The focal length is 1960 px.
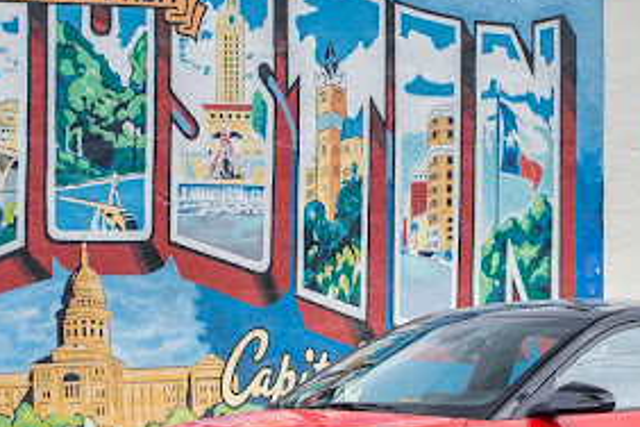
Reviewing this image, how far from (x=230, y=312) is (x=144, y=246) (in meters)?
0.86

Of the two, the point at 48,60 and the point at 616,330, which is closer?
the point at 616,330

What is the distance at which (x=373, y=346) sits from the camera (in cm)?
1000

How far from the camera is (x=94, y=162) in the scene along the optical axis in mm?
14226

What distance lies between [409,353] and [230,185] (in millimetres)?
5335

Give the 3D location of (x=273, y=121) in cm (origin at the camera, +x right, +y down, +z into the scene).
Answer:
(-35, -70, 1498)

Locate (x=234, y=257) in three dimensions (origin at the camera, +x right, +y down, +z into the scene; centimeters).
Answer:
(-64, 33, 1475)

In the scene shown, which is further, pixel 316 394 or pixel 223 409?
pixel 223 409

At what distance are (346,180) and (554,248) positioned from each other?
6.83 feet

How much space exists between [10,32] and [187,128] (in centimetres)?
150

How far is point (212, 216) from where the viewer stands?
14.7 m

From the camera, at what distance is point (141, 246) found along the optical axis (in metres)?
14.4

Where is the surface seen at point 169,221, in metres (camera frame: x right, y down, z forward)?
(-1.11, 0.06, 14.48)

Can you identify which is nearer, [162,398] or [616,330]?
[616,330]

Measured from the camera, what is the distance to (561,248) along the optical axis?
16295 mm

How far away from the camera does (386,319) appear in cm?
1543

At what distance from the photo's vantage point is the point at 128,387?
47.2 feet

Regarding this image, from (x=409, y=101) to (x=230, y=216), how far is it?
73.1 inches

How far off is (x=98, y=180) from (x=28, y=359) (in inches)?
54.5

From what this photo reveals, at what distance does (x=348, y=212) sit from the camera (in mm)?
15286

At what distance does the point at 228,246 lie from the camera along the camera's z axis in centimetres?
1474
